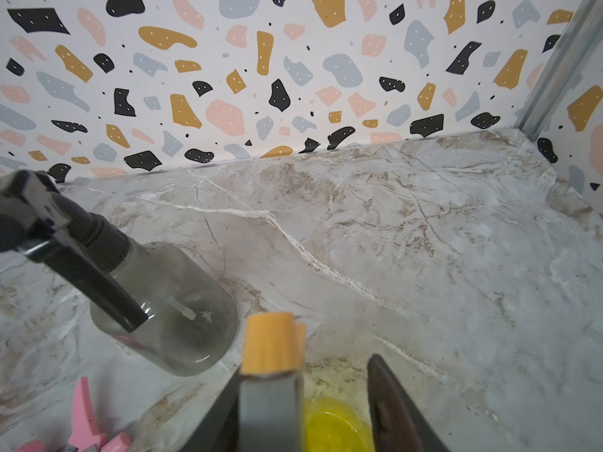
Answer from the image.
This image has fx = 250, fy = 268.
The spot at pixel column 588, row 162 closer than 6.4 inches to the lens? no
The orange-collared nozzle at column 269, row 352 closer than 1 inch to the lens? no
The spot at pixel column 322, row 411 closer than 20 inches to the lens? yes
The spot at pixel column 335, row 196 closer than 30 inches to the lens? yes
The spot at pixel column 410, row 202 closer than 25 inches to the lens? yes
